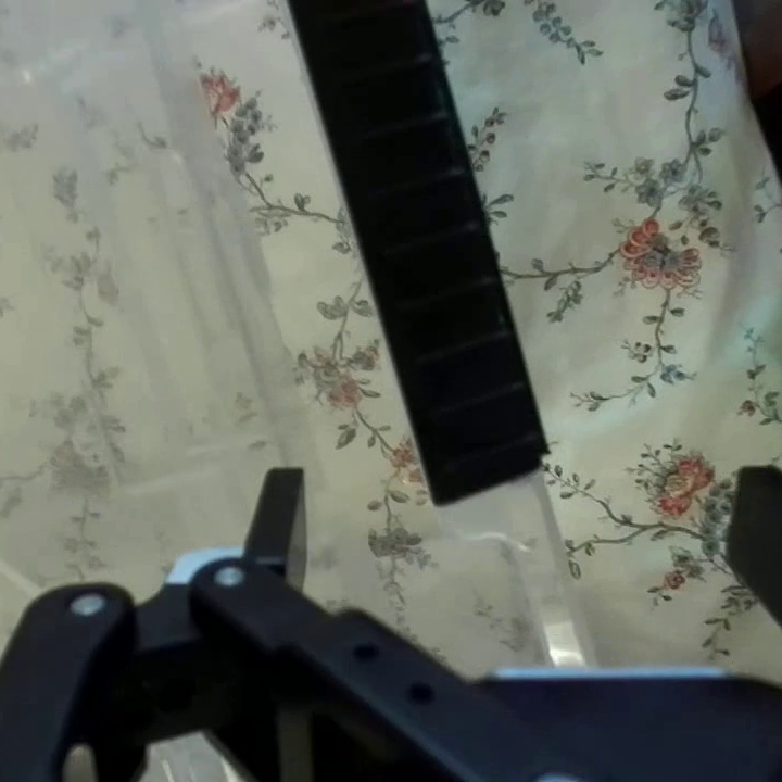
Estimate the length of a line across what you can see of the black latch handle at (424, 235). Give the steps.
Physical size ≈ 2.7 cm
Edge pixels: (362, 254), (487, 217)
Size in the image = sqrt((487 - 362)^2 + (254 - 217)^2) = 130 px
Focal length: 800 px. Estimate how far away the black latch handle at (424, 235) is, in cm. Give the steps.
Distance from the camera = focal length * physical size / size in the image = 800 * 2.7 / 130 = 16.6 cm
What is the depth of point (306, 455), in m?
0.468
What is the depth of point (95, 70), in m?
0.454
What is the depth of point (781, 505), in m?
0.141
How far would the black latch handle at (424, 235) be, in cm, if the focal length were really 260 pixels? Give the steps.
Distance from the camera = focal length * physical size / size in the image = 260 * 2.7 / 130 = 5.4 cm
